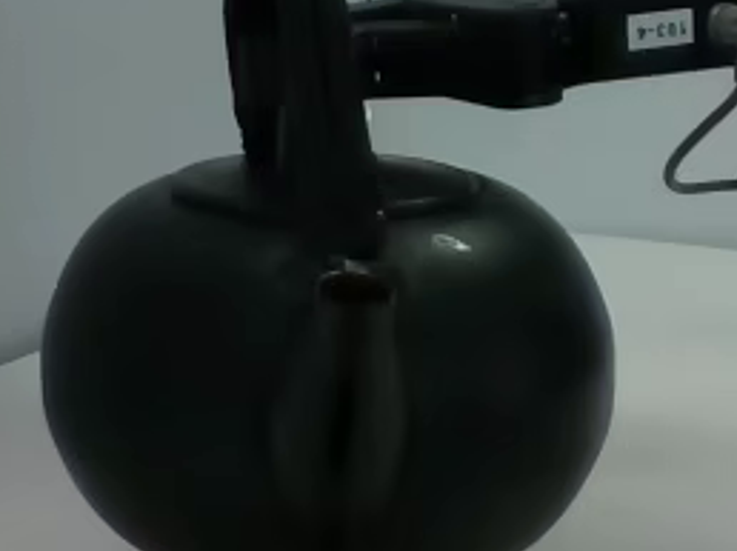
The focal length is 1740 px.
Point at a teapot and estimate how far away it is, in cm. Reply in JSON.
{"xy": [332, 352], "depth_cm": 32.3}
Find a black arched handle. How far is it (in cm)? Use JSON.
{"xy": [292, 78], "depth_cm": 33.1}
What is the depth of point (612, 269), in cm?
86.0
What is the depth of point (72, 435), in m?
0.36
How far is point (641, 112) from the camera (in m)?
0.91
